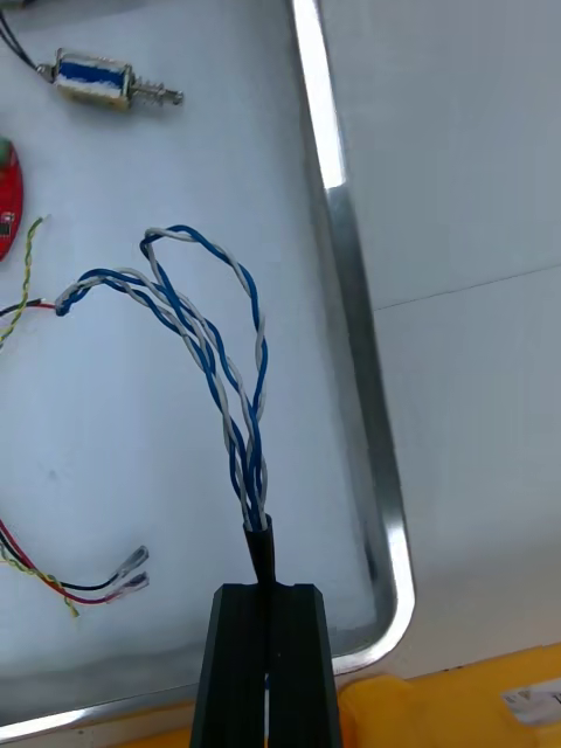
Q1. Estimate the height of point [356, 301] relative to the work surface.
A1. Approx. 1.1 in

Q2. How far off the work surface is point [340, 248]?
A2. Approx. 1.1 in

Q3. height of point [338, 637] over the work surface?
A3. Approx. 0.8 in

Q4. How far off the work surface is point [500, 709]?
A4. Approx. 1.2 in

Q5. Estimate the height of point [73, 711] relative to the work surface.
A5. Approx. 0.9 in

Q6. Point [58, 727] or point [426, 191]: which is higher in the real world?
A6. Point [58, 727]

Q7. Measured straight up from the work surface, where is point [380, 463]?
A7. Approx. 1.1 in

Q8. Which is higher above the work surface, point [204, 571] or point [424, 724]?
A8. Point [424, 724]

